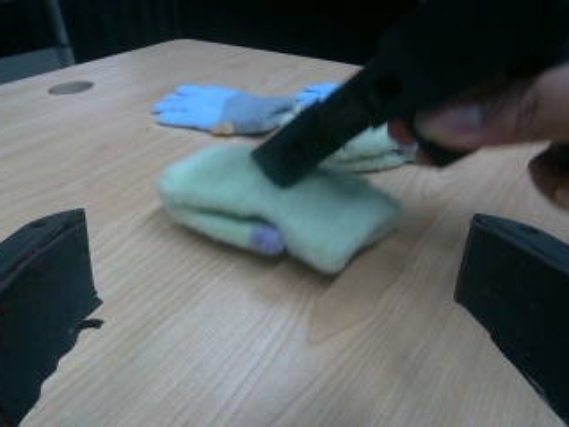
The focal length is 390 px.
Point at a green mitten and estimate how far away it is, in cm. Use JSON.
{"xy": [326, 217], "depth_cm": 17.4}
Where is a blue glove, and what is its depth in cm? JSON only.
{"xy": [217, 111], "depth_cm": 33.0}
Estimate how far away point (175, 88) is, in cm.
42.1
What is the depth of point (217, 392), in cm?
13.6
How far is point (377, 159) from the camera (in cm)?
25.6
